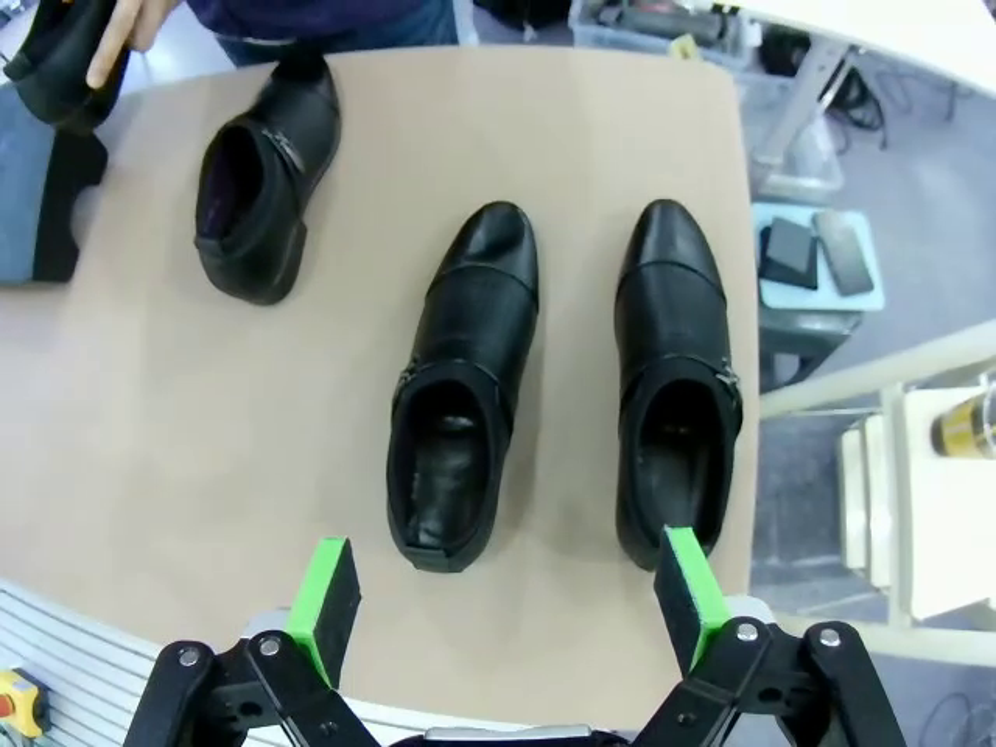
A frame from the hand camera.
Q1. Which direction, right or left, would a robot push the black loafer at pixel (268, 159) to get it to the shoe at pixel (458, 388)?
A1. right

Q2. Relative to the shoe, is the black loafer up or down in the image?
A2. up

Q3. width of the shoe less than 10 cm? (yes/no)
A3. Yes

